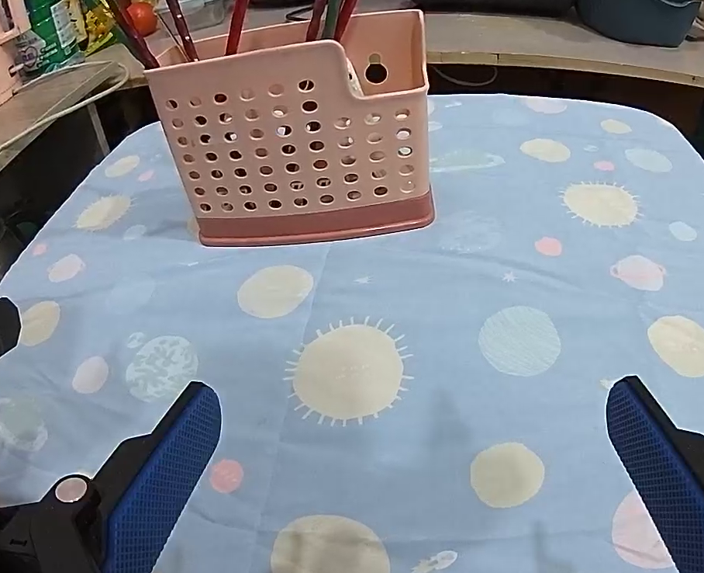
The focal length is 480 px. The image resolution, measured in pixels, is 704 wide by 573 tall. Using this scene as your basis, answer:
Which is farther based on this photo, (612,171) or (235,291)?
(612,171)

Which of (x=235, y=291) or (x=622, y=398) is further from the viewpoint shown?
(x=235, y=291)

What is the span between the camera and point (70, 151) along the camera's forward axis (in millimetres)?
663

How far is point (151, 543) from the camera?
7.4 cm

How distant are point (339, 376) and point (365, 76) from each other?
20.9 centimetres

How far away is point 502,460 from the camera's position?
212 millimetres

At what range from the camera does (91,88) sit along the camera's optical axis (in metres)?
0.58

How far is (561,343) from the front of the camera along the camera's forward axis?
0.825 feet

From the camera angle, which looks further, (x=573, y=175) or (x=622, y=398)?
(x=573, y=175)

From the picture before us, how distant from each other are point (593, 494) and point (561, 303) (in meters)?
0.12

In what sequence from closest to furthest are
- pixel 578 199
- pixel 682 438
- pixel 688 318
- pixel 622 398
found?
pixel 682 438 < pixel 622 398 < pixel 688 318 < pixel 578 199

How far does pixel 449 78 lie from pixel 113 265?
1.541 feet

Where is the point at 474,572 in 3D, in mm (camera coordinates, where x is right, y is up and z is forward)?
(48, -125, 176)

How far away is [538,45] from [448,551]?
0.61m

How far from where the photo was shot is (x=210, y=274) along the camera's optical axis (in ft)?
1.10

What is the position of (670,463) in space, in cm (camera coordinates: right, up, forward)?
(5.5, -3.3, 6.8)

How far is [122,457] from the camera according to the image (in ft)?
0.26

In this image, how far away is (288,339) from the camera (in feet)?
0.94

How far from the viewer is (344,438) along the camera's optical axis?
235 millimetres

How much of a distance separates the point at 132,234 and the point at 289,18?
1.683 ft

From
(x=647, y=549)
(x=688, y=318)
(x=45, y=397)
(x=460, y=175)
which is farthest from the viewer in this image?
(x=460, y=175)

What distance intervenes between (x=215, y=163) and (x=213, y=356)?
0.13 meters

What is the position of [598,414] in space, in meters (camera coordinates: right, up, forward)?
(0.124, -0.068, 0.217)
